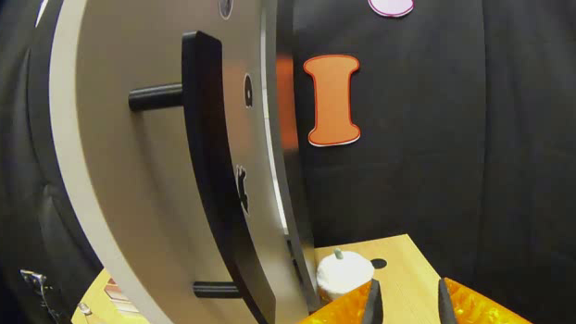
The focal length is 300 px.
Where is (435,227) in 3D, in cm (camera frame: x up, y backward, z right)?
(-26.4, -90.7, 48.9)

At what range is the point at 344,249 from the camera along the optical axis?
916 millimetres

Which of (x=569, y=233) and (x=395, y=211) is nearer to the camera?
(x=569, y=233)

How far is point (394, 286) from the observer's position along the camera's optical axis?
0.68 meters

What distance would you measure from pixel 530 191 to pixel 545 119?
0.834 ft

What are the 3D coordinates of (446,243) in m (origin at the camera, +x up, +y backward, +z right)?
(-0.347, -0.919, 0.543)

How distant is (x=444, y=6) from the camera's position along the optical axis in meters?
0.72

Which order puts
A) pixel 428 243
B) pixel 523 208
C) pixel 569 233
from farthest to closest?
pixel 428 243 > pixel 523 208 > pixel 569 233

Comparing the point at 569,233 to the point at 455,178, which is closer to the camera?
the point at 569,233

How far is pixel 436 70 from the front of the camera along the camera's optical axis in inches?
30.49

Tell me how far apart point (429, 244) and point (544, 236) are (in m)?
0.41

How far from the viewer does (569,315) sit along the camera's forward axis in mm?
484

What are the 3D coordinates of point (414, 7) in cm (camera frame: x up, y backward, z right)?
(53.6, -73.3, 34.1)

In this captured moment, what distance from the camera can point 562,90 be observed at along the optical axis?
49.2 centimetres

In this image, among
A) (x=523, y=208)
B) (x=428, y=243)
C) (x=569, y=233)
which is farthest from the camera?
(x=428, y=243)

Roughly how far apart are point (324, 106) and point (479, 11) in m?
0.63

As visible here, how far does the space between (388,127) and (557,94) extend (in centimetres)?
50.6

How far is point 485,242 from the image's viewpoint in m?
0.87

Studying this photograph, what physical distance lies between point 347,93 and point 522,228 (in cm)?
73.1

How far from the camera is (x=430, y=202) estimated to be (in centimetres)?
88.5

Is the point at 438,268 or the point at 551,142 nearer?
the point at 551,142

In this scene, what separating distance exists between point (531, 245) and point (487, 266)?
0.25 m

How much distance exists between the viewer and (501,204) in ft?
2.55
